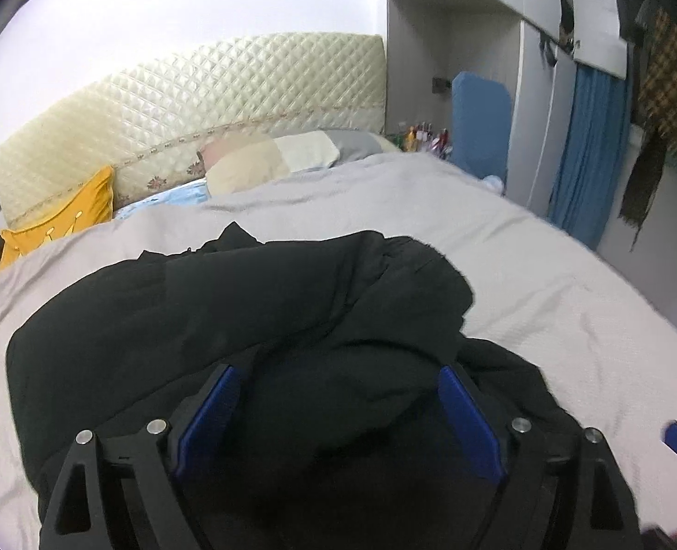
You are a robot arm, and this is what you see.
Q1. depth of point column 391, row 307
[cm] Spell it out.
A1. sixteen centimetres

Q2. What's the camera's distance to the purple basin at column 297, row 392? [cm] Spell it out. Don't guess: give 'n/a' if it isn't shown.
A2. n/a

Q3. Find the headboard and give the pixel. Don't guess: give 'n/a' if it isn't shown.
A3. column 205, row 99

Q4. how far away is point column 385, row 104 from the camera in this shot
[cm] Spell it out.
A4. one hundred nine centimetres

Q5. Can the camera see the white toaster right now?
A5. no

